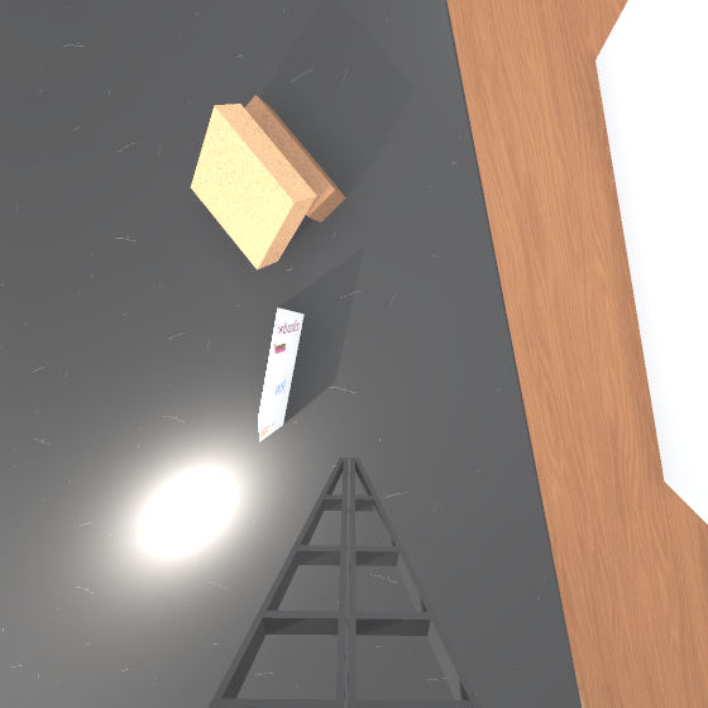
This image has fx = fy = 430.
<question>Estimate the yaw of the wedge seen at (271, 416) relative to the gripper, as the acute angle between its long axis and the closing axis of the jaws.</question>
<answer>78 deg</answer>
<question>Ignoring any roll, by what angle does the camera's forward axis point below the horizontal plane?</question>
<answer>73 deg</answer>
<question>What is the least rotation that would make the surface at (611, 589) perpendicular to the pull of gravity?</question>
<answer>0 deg</answer>
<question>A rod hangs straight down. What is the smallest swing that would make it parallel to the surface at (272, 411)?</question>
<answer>0 deg</answer>
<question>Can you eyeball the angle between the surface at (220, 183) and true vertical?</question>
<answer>59 deg</answer>
